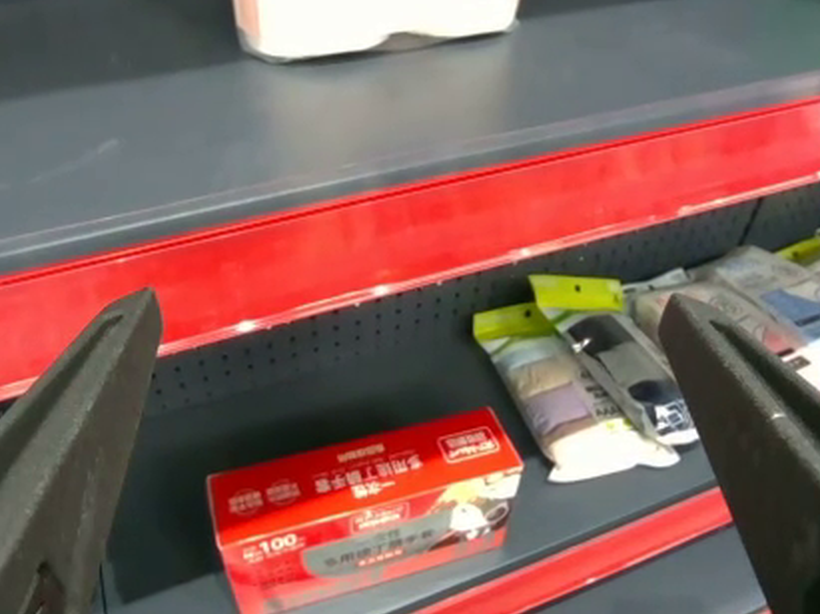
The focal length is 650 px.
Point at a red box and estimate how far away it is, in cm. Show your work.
Location: (364, 511)
Endpoints: (219, 551), (522, 465)
Size in the image = √((522 − 219)² + (551 − 465)²) = 315 px
Actual size ≈ 24.3 cm
Depth = focal length × actual size / size in the image = 650 × 24.3 / 315 = 50.1 cm
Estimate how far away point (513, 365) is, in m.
0.735
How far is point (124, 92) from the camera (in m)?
0.320
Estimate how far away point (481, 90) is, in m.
0.309
